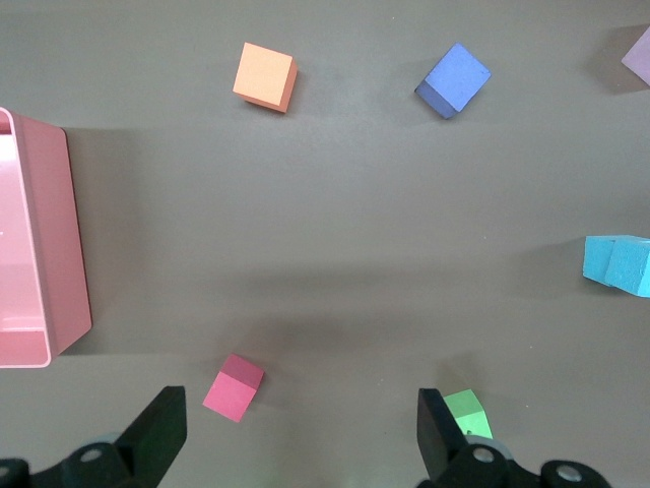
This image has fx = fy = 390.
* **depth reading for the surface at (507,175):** 0.551m
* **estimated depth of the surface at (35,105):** 0.546m
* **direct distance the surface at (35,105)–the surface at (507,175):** 0.669m
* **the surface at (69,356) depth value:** 0.604m
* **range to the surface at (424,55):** 0.528m
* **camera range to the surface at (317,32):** 0.525m
